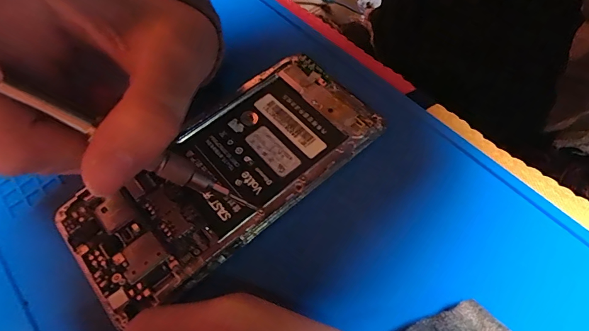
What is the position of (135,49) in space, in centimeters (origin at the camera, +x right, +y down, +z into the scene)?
(-5.1, -3.8, 13.6)

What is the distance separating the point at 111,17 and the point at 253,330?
0.110 m

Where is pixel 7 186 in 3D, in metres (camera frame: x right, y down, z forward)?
(-0.134, 0.010, 0.199)

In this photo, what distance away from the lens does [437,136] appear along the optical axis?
0.576 feet

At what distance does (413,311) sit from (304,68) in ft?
0.432

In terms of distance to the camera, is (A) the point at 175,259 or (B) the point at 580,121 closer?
(A) the point at 175,259

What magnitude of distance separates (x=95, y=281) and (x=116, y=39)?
0.093m

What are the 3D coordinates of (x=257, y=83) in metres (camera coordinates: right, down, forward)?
(-0.018, -0.043, 0.205)

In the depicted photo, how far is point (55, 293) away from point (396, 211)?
0.481 ft

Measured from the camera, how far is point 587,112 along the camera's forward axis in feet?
0.902

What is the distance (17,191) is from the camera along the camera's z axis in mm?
198

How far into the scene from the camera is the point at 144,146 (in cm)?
12.3

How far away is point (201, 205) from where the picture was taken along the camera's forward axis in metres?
0.171

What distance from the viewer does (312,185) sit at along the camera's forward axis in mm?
171

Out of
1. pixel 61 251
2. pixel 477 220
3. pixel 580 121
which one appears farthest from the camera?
pixel 580 121

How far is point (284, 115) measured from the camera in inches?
7.63

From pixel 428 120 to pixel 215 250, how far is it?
0.115m

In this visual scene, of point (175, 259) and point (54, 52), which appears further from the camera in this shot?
point (175, 259)

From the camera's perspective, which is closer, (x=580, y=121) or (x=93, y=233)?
(x=93, y=233)

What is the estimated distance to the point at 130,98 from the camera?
0.123m

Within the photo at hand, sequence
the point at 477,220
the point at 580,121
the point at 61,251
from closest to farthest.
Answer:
the point at 477,220, the point at 61,251, the point at 580,121

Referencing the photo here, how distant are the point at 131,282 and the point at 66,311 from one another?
0.031 meters

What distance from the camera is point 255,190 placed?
0.174 m
